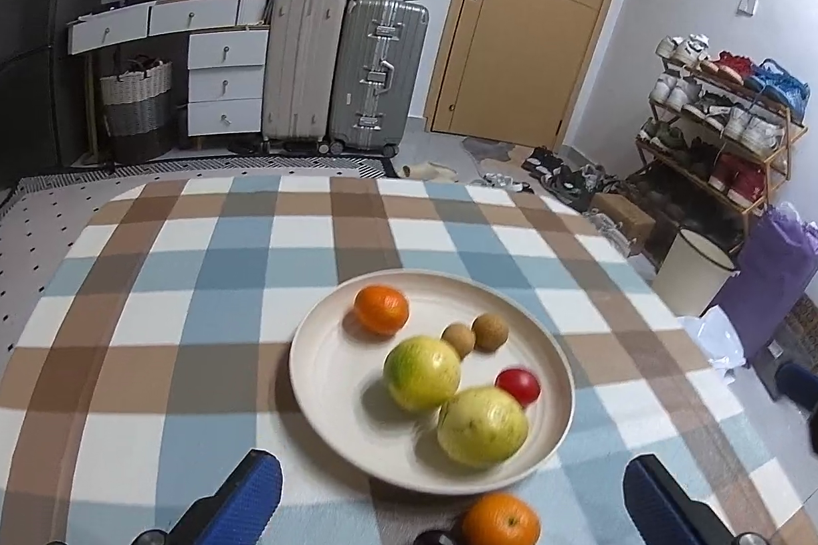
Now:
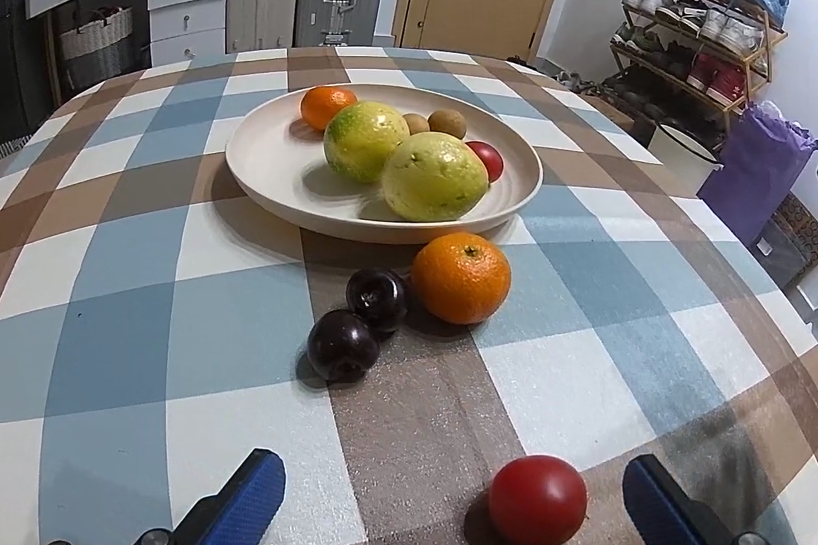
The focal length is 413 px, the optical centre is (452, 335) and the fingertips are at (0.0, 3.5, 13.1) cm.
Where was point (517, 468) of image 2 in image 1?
out of view
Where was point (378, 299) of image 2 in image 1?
out of view
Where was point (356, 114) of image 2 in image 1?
[414, 360]
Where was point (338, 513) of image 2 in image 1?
out of view
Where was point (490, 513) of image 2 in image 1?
out of view
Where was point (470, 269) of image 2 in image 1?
[510, 535]
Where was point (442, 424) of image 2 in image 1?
out of view
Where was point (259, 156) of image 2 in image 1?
[320, 367]
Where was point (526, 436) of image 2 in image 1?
out of view
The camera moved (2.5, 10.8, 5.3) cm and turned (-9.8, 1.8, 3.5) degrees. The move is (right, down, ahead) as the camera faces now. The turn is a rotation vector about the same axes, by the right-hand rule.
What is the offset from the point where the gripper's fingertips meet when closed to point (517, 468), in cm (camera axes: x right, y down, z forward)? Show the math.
Same point in image 1: out of view, so can't triangulate
Depth by eye: about 14.3 cm
Right of the camera: about 2.4 cm
Down from the camera: about 4.8 cm
From the fingertips = (right, down, depth) - fingertips = (2.4, 4.8, 14.3) - (0.0, 3.5, 13.1) = (2.4, 1.3, 1.2) cm
Would the fingertips close on that exact spot? maybe
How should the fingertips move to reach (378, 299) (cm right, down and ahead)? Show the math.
Same point in image 1: out of view, so can't triangulate
Depth by eye: about 18.1 cm
Right of the camera = (x - centre x) * depth / focal length = (378 - 452) * 18.1 / 413 = -3.2 cm
Down from the camera = (y - centre y) * depth / focal length = (299 - 335) * 18.1 / 413 = -1.6 cm
From the fingertips = (right, down, depth) - fingertips = (-3.2, -1.6, 18.1) - (0.0, 3.5, 13.1) = (-3.2, -5.1, 5.0) cm
Would the fingertips close on that exact spot? no
